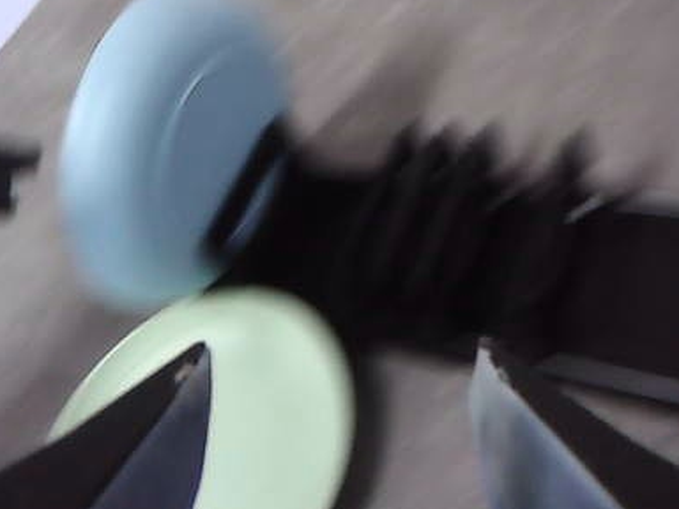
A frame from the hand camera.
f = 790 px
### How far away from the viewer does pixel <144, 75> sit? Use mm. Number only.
379

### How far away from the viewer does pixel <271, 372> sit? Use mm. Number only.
481

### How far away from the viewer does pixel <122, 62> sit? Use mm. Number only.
373

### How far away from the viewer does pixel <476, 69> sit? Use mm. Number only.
553

